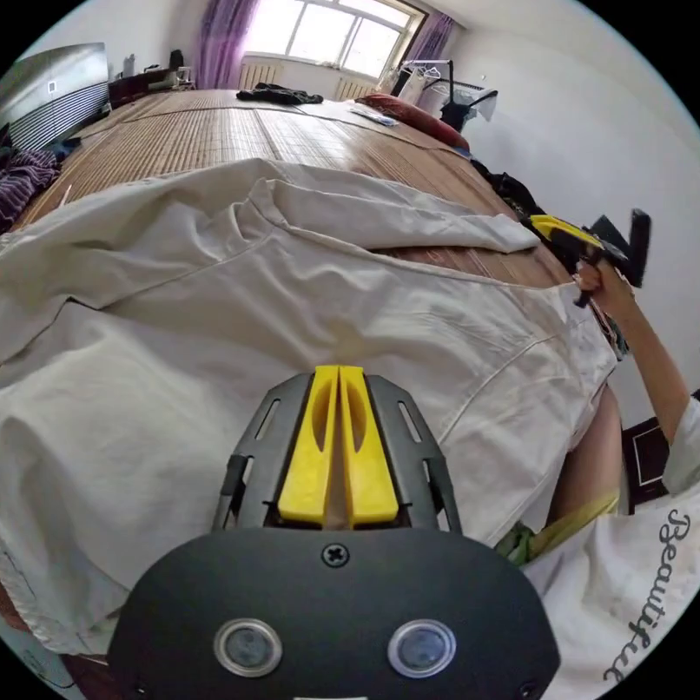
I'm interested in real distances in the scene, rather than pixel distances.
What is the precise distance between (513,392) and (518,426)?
0.044 m

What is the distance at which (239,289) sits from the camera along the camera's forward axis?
17.9 cm

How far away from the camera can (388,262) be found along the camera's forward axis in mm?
270

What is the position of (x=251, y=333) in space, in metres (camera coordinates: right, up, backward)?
(-0.073, 0.013, -0.174)

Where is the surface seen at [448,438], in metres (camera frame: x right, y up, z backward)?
(0.089, -0.077, -0.201)

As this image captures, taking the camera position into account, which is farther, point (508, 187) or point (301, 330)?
point (508, 187)

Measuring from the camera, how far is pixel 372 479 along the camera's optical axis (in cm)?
6.8

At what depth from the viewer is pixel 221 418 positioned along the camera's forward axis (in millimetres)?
138

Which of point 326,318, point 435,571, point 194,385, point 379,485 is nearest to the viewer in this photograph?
point 435,571

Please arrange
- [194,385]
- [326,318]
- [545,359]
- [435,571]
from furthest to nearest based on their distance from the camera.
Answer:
[545,359]
[326,318]
[194,385]
[435,571]

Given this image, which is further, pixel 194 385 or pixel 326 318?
pixel 326 318

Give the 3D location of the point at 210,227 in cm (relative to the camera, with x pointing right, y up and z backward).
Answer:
(-13.0, 12.0, -19.5)

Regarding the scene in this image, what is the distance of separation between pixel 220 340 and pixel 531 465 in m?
0.345

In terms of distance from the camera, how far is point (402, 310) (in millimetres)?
245

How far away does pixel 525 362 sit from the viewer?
0.974 feet

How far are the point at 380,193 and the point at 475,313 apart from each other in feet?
0.814

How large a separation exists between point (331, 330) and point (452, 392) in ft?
0.431

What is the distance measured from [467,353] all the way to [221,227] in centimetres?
28.4

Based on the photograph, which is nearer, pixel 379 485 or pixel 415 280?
pixel 379 485

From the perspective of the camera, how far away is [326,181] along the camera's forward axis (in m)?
0.316

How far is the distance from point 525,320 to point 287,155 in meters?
0.521

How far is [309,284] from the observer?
21.0 centimetres

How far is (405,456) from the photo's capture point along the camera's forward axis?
0.076m
